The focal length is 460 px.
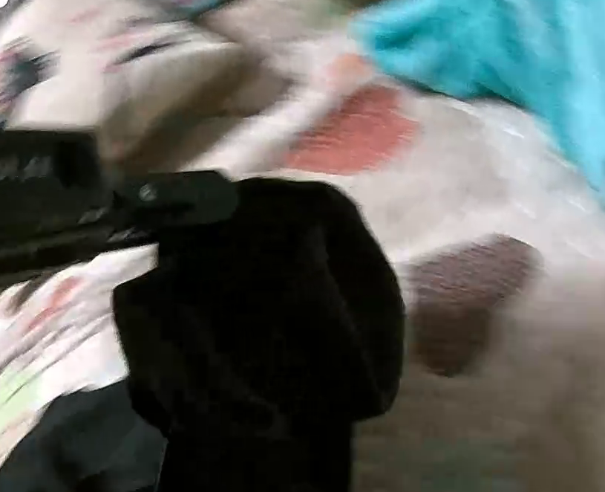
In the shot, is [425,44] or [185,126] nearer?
[425,44]

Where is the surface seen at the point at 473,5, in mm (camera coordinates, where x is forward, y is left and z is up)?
(246, -113, 154)

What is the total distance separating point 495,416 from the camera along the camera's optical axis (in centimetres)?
17.0

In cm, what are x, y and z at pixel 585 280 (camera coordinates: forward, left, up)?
(18.7, -13.6, -0.9)

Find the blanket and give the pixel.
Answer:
(591, 21)

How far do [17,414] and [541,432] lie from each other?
38.1 cm

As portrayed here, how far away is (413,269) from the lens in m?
0.240

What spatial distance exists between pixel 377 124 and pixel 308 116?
0.056 meters

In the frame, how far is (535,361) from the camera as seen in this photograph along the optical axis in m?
0.176

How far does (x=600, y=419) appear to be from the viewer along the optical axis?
0.480 feet

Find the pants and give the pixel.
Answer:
[264,340]

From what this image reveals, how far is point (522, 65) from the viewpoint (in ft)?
0.739

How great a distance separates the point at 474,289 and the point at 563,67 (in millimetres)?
125

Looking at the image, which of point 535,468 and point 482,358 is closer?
point 535,468

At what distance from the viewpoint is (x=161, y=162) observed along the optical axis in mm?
465

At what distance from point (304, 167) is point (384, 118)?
0.234 feet

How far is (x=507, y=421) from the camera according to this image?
0.166 meters

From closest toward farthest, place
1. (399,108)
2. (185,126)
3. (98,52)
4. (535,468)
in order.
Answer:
(535,468) → (399,108) → (98,52) → (185,126)

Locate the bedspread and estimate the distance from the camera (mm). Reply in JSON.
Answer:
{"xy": [517, 452], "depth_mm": 156}

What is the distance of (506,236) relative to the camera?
22.3cm
